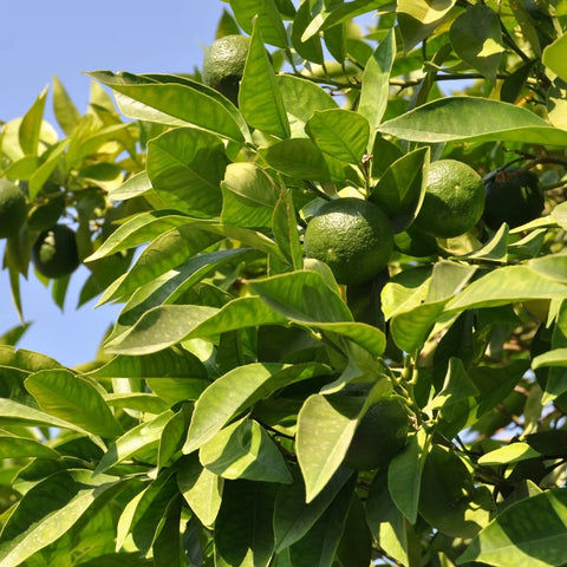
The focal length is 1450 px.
For the citrus fruit at [350, 239], the width is 0.06m.
For the small green fruit at [56, 252], the width is 0.05m.
In terms of distance to the camera, between the small green fruit at [56, 252] and the green leaf at [190, 325] the larger belongs to the small green fruit.
